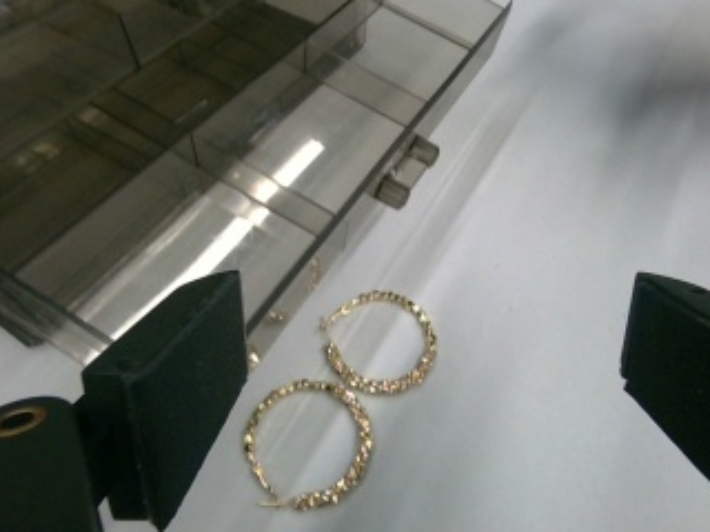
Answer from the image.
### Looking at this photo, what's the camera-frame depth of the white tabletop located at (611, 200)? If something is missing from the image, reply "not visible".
around 0.239 m

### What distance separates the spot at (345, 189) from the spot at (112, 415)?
around 0.181 m

